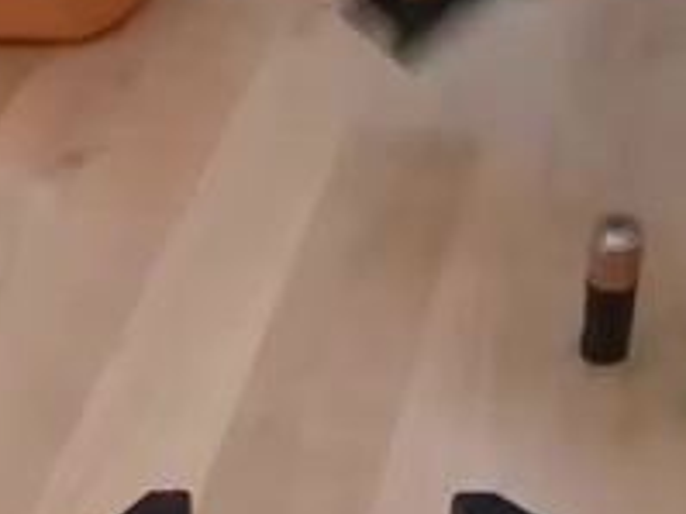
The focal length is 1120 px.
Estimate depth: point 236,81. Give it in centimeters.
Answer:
44.1 centimeters.
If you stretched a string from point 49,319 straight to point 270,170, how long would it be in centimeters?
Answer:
9.5 centimeters.
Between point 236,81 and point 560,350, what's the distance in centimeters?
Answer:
17.8 centimeters.
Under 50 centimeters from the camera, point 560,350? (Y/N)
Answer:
Y.
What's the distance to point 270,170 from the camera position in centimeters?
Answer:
40.2 centimeters.
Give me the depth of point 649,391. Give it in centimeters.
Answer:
32.2 centimeters.
